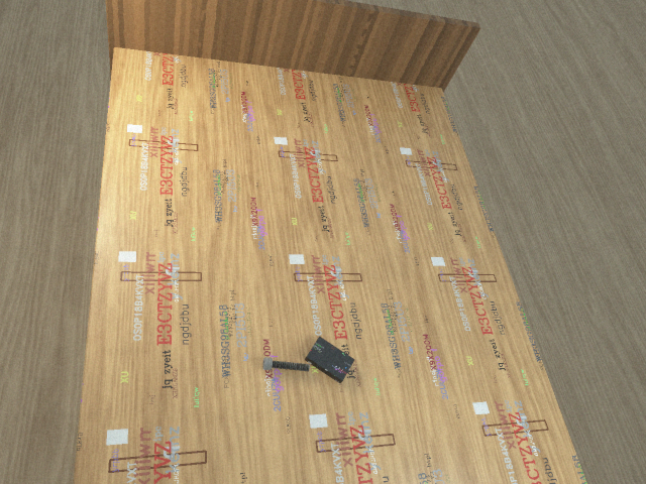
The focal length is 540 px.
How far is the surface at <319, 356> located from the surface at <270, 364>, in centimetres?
8
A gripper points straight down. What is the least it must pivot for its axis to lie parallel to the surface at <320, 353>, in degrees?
90
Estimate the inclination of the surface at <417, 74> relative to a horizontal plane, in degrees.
90
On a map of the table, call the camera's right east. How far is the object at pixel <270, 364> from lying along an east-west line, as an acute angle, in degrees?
0
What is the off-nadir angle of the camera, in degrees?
37
